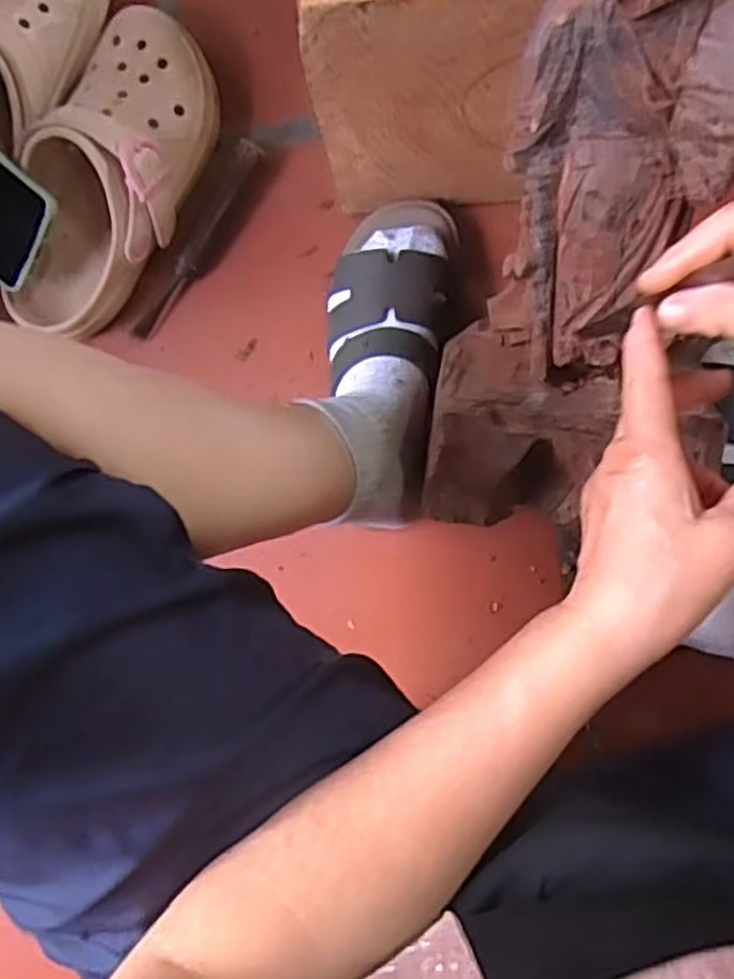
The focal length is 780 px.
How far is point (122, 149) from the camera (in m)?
0.531
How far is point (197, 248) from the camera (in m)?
0.589
